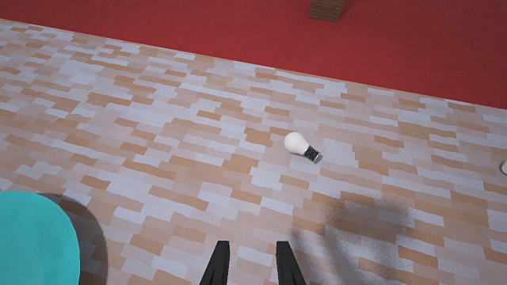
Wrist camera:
**Question:** Relative distance to fingertips: is the bulb or the surface at (29, 218) closer?
**Answer:** Closest is the bulb.

**Question:** How far past the fingertips, in the pointing direction, is the surface at (442, 283)?
**Answer:** 4.5 cm forward.

**Question:** How far must you still advance to be level with the surface at (75, 280)?
**Answer:** It's 3.8 cm.

